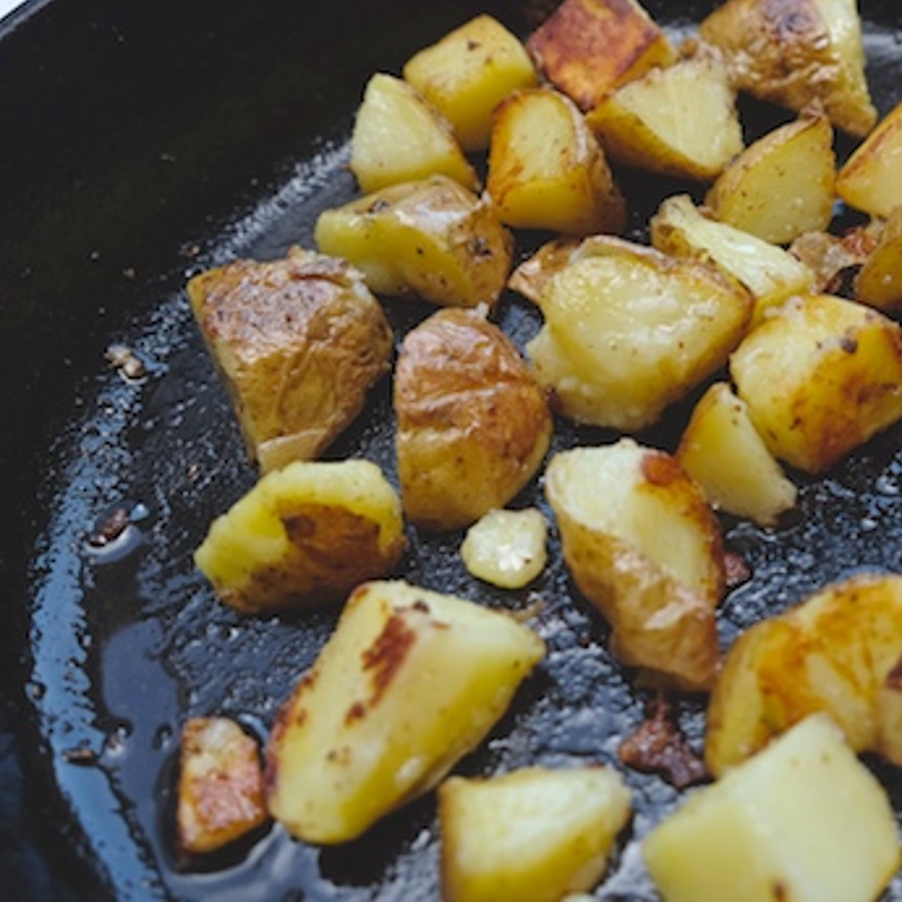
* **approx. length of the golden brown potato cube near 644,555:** 4.2 centimeters
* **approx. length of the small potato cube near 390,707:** 4.6 centimeters
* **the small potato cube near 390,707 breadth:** 2.7 centimeters
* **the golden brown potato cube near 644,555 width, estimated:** 2.5 centimeters
